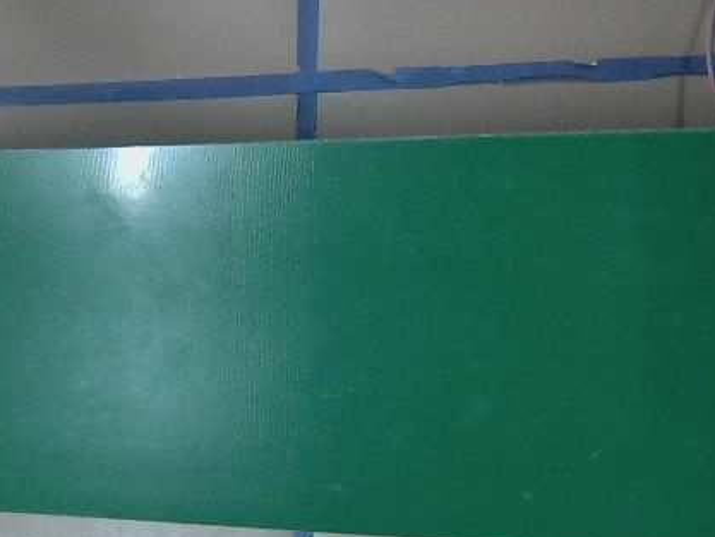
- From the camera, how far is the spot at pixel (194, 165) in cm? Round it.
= 32
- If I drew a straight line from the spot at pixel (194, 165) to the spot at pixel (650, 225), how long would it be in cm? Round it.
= 17
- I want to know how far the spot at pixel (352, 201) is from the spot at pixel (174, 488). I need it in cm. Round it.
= 13
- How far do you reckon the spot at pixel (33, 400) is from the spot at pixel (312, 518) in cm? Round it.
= 13
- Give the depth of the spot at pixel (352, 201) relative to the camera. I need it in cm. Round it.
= 30
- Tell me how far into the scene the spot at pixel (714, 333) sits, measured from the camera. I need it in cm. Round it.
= 28
